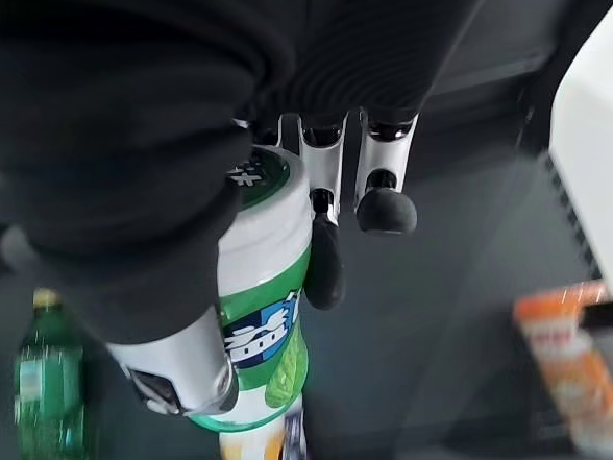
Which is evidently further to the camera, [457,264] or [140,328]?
[457,264]

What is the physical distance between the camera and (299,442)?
299 millimetres

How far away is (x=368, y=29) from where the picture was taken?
6.4 centimetres

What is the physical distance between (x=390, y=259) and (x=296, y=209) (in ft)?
1.145

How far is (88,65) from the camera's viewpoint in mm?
40

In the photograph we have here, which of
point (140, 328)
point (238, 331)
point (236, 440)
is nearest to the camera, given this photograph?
point (140, 328)

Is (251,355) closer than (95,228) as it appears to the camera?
No

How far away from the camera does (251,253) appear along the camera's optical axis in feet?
0.283

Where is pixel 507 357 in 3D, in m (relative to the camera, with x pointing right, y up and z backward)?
(0.233, -0.149, -0.389)

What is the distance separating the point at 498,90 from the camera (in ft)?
1.257

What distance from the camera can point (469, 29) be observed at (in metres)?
0.309

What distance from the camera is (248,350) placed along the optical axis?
4.04 inches

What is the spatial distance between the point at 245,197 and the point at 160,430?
429 millimetres

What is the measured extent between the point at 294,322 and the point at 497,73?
0.375 m

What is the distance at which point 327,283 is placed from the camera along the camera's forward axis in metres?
0.127

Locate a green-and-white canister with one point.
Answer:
(262, 310)

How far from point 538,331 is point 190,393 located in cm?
32.8

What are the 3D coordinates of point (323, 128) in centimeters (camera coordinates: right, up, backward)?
(0.7, 4.1, -13.4)
